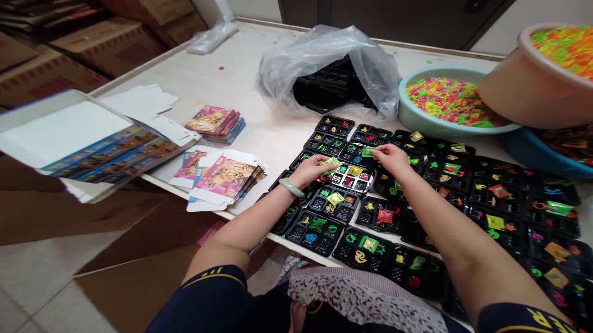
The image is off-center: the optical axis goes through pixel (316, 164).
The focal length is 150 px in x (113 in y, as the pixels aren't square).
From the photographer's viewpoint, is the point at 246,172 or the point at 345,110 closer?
the point at 246,172

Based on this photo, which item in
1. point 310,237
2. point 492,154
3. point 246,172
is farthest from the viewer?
point 492,154

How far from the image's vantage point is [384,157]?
0.349 meters

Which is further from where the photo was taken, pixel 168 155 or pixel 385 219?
pixel 168 155

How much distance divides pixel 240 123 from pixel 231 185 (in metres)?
0.282

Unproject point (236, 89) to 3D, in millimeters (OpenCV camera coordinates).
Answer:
(-337, -421, 621)

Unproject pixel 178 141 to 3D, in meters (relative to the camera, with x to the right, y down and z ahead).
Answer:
(-0.435, -0.100, 0.464)

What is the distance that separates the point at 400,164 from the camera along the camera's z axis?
325 millimetres

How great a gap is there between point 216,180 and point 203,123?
22.7 centimetres

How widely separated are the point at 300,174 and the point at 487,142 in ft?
1.859

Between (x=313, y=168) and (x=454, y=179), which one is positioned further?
(x=454, y=179)

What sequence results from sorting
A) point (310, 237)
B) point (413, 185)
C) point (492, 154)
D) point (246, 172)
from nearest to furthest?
point (413, 185) < point (310, 237) < point (246, 172) < point (492, 154)

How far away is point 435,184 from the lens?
1.325ft

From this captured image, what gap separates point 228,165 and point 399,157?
43.4 cm

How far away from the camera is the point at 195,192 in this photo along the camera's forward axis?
0.379 metres

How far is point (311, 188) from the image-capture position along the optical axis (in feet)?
1.327

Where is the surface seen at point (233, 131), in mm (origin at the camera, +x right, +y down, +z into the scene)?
(-270, -144, 481)

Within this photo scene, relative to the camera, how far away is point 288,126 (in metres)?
0.506

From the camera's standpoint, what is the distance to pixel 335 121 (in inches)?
20.15

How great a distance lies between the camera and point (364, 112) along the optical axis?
48.8cm

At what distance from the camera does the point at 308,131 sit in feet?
1.599

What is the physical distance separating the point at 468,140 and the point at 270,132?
0.618 m

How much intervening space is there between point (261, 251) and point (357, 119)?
1053 mm
